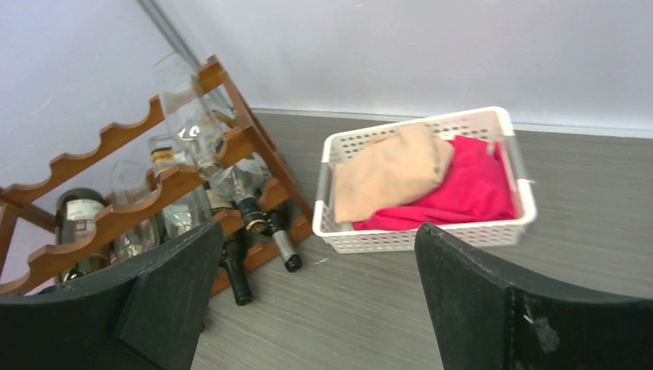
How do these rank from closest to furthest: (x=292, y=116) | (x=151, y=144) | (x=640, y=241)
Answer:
(x=640, y=241) < (x=151, y=144) < (x=292, y=116)

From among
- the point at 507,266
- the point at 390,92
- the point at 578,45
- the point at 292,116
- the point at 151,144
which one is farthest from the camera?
the point at 292,116

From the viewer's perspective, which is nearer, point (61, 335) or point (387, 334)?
point (61, 335)

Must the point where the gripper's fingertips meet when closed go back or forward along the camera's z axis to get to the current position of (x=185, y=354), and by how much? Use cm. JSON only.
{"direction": "back", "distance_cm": 3.8}

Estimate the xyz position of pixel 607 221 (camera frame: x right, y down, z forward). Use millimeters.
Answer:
(388, 44, 447)

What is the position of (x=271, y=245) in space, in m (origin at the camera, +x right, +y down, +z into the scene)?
(-0.088, 0.098, 0.580)

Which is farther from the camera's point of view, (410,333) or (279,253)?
(279,253)

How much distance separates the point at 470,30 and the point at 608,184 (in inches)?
11.90

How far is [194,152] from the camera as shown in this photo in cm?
41.4

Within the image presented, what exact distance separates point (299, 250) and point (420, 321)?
0.234 m

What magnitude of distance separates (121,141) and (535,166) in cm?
68.2

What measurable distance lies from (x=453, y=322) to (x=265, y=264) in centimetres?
52.4

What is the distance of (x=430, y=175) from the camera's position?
0.440m

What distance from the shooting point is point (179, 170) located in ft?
1.338

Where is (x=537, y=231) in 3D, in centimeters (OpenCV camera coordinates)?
(30.8, 6.1, 47.1)

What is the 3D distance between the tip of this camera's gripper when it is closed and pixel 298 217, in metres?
0.454

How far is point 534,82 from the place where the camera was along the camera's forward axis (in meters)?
0.527

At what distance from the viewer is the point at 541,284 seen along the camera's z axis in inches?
3.12

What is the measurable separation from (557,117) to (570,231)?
213 millimetres

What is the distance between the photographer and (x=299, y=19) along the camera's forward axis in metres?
0.625

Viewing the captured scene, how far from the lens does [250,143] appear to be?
42.3cm

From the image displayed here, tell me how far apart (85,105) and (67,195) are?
0.208 m

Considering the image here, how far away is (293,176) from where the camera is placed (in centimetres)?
70.2

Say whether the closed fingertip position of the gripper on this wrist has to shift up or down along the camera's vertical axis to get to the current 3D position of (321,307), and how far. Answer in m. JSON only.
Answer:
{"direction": "down", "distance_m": 0.167}

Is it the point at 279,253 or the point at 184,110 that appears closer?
the point at 184,110

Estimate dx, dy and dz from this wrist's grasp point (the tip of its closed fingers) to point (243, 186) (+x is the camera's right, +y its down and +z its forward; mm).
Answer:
(-113, -22, 344)

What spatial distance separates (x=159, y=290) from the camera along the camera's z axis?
0.094m
